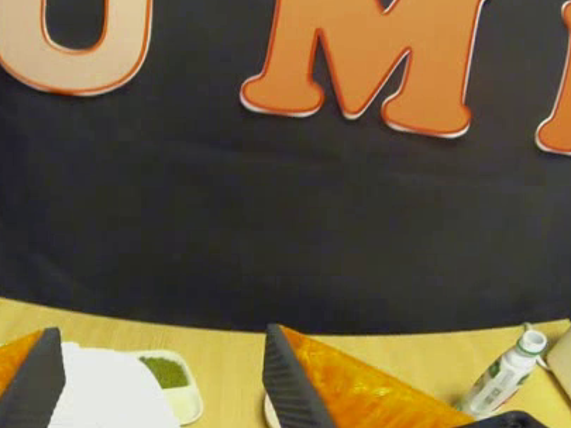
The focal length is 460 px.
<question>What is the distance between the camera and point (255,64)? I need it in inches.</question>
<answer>I'd estimate 23.2 inches.</answer>
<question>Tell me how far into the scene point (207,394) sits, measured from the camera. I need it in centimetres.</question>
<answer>It's about 59.0 centimetres away.</answer>
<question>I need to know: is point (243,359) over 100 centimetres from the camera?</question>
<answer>No.</answer>
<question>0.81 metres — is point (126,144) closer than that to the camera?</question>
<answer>Yes.</answer>
